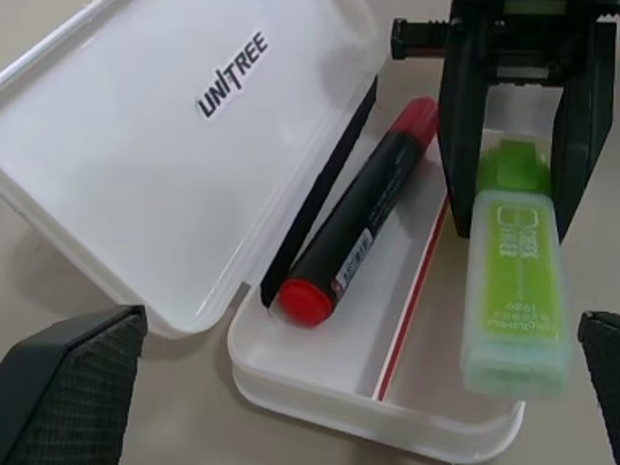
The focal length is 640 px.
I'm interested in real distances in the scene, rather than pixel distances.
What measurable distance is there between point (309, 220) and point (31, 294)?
0.107m

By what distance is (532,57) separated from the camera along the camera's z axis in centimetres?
22.2

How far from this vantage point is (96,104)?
0.653 feet

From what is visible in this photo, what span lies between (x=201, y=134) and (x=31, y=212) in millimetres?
71

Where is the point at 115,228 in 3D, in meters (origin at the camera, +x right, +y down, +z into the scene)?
(-0.058, -0.001, 0.191)

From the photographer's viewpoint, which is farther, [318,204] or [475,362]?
[318,204]

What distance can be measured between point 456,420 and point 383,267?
65mm

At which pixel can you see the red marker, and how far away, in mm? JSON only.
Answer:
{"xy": [357, 217], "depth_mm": 222}

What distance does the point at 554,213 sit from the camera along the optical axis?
0.196m

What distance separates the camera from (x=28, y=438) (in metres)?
0.062

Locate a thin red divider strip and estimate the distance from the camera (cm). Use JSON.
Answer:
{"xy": [410, 304], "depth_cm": 20.8}

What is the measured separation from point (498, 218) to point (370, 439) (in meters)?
0.075

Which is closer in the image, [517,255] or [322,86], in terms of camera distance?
[517,255]

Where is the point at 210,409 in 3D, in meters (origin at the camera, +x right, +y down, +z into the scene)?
(-0.030, 0.053, 0.188)

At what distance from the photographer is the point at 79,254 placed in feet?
0.595

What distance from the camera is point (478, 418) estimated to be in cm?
17.3

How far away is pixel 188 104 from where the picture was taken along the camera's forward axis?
227 millimetres

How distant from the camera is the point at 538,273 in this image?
0.542 feet

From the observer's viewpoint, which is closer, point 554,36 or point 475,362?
point 475,362
